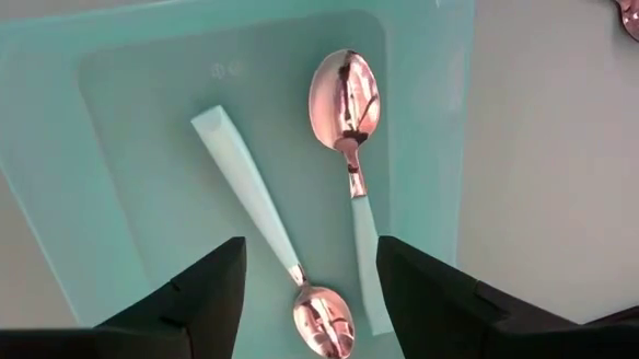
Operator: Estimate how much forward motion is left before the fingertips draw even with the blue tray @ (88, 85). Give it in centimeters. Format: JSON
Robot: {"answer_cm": 10.4}
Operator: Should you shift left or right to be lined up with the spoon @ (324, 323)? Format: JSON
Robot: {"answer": "right"}
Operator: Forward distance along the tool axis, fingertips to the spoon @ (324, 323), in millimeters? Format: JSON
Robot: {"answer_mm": 98}
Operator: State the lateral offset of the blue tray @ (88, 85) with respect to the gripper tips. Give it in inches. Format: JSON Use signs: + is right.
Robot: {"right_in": -4.7}
